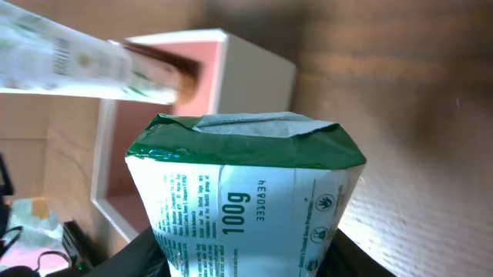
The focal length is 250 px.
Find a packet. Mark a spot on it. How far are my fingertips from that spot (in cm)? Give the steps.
Where the fingertips would meet: pixel (243, 229), depth ≈ 9.5 cm
Packet: pixel (245, 177), depth ≈ 5.3 cm
Ahead = object depth - fingertip depth = 5.3 - 9.5 = -4.2 cm
Right of the fingertips ≈ 0.0 cm
Down from the fingertips ≈ -2.6 cm
Straight-line distance = √(ahead² + right² + down²) = √((-4.2)² + 0.0² + (-2.6)²) = 4.9 cm
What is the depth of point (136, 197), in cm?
32.8
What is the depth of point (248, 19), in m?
0.258
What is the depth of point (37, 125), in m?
0.845
